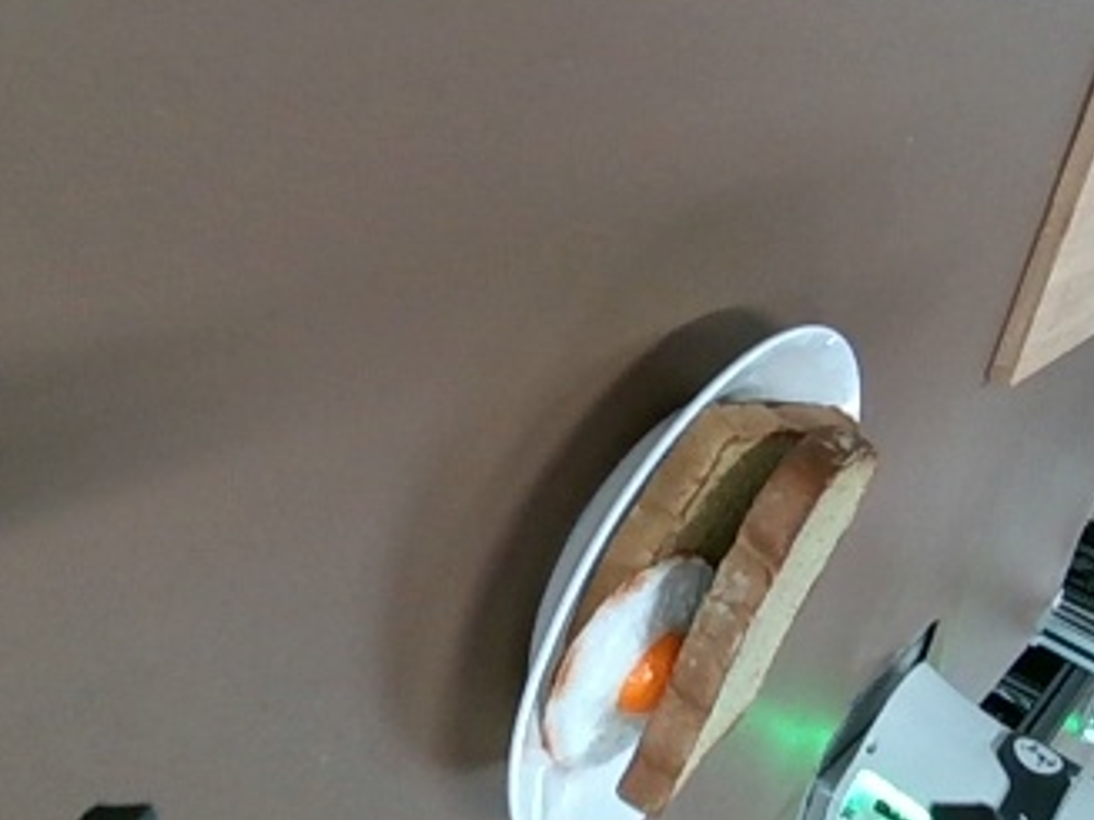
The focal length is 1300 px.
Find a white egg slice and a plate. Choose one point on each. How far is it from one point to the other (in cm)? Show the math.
White egg slice: at (587, 724), depth ≈ 46.0 cm
Plate: at (570, 811), depth ≈ 48.1 cm
Offset in the image plane ≈ 3.9 cm
Depth offset = 48.1 − 46.0 = 2.1 cm
Total distance = √(offset in the image plane² + depth offset²) = √(3.9² + 2.1²) = 4.4 cm
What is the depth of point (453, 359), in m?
0.36
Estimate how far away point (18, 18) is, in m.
0.22
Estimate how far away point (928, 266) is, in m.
0.66
